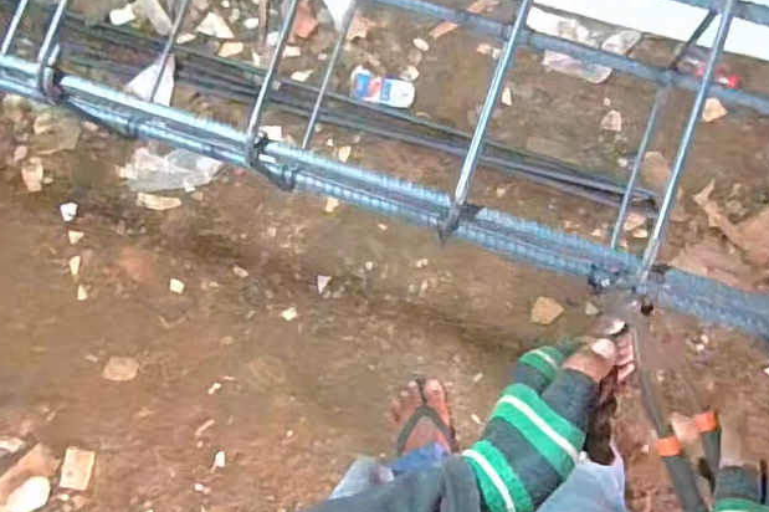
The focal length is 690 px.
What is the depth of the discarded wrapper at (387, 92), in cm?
146.1
